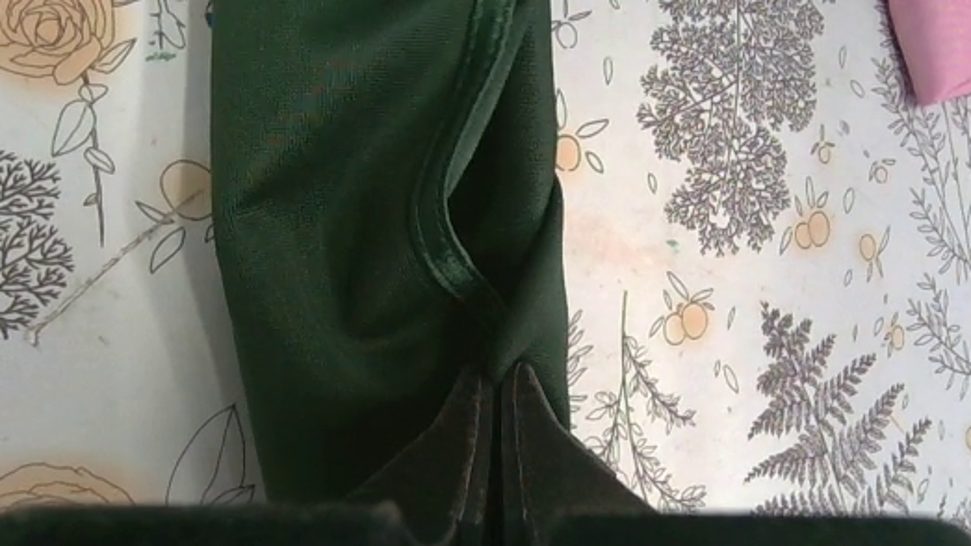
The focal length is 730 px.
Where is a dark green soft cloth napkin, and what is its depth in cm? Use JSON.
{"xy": [387, 205], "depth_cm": 14.3}
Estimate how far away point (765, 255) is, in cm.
22.1
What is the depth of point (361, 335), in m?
0.139
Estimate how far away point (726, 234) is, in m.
0.215
